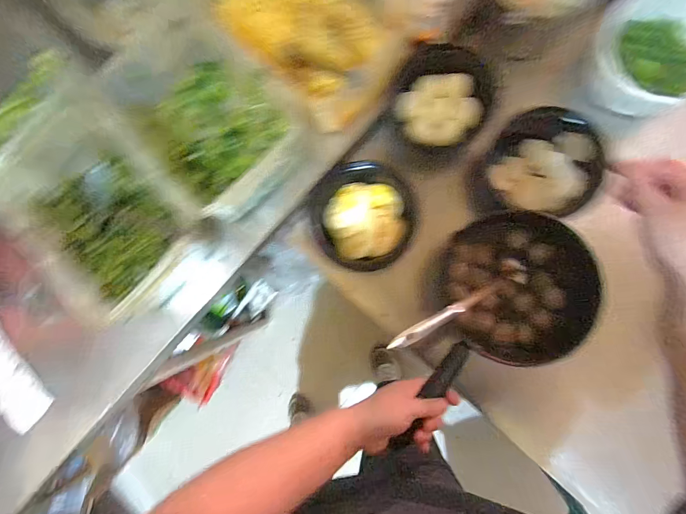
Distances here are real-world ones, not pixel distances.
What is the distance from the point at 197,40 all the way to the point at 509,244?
60.3cm

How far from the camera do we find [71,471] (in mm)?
981

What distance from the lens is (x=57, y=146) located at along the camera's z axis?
564mm

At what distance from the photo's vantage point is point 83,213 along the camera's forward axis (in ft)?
1.800

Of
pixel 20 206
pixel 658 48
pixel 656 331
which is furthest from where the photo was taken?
pixel 20 206

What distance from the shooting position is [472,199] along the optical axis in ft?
1.868

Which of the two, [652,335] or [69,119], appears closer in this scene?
[652,335]

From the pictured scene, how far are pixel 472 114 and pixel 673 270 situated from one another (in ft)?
1.102

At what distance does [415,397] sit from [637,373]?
0.291m

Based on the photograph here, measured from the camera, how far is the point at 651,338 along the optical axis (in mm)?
384

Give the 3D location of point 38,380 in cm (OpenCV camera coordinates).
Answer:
(-54.5, 22.1, 58.2)

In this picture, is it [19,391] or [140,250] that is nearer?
[140,250]

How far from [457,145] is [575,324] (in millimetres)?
331

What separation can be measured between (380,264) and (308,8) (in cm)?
43.4

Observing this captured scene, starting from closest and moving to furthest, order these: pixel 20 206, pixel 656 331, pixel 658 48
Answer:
1. pixel 656 331
2. pixel 658 48
3. pixel 20 206

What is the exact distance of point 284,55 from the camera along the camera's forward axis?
0.543m

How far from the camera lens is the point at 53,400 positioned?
1.900 feet

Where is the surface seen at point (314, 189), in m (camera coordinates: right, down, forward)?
(-0.050, -0.119, 0.568)

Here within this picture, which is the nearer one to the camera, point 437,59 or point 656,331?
point 656,331

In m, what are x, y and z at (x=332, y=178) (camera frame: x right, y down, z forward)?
(-0.018, -0.135, 0.555)

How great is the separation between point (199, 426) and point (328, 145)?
4.197 feet

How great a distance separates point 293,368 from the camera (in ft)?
4.271

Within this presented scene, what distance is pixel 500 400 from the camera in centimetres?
66.4
